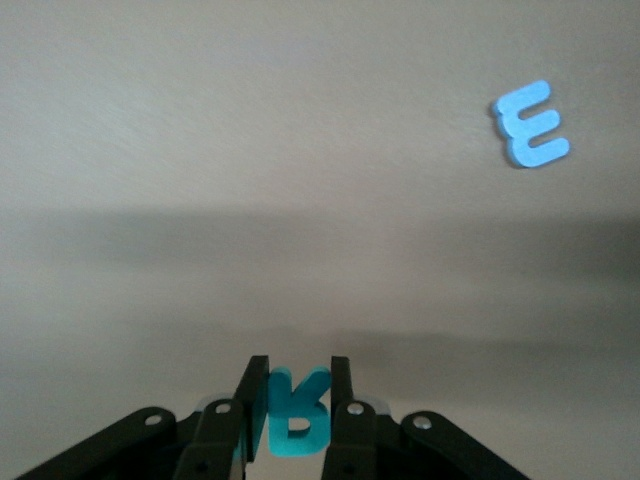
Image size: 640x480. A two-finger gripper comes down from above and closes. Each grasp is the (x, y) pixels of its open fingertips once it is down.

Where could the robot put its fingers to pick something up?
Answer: [[480, 146], [576, 109]]

